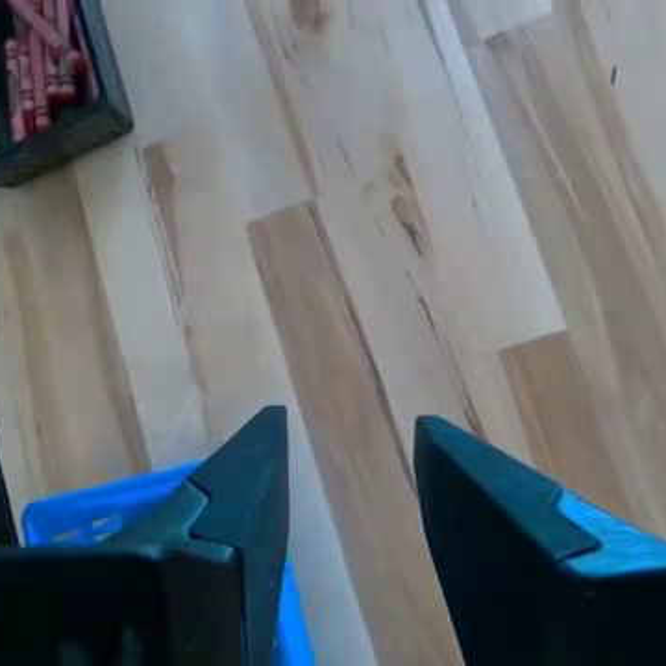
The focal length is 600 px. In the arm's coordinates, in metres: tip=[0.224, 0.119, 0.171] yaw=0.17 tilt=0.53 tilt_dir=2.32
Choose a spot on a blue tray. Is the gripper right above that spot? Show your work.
Blue tray: at (71, 518)
Spot straight below the gripper: (451, 401)
Error right in the picture: about -0.164 m
Error up in the picture: about -0.053 m
Picture right, in the arm's axes = (cos(yaw), sin(yaw)) = (cos(0.17), sin(0.17)) = (0.986, 0.169)
Picture up, in the arm's axes = (-sin(yaw), cos(yaw)) = (-0.169, 0.986)
Move = error right * picture right + error up * picture up = -0.164 * (0.986, 0.169) + (-0.053) * (-0.169, 0.986) = (-0.153, -0.080) m
Goal = tip + move = (0.224, 0.119) + (-0.153, -0.080) = (0.071, 0.039) m
Distance to move = sqrt((-0.153)^2 + (-0.080)^2) = 0.173 m
Lined up (within 0.02 m)? 0.173 >= 0.02, so no
